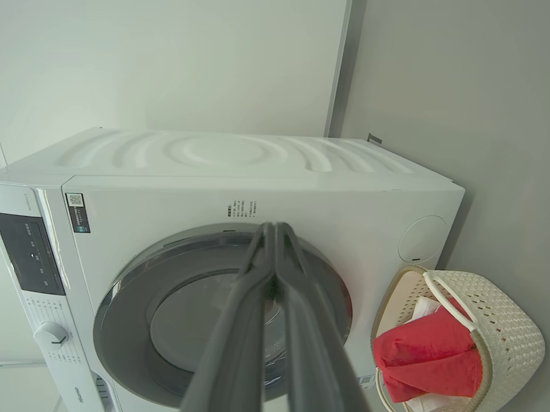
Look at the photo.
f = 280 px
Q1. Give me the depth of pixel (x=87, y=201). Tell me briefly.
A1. About 303 mm from the camera.

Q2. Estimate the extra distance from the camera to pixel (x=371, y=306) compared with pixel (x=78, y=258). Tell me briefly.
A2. Roughly 126 mm.

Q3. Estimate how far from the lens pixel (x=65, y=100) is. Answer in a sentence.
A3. Pixel (x=65, y=100) sits about 726 mm away.

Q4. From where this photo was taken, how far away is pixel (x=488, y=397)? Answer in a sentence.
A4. The depth is 292 mm.

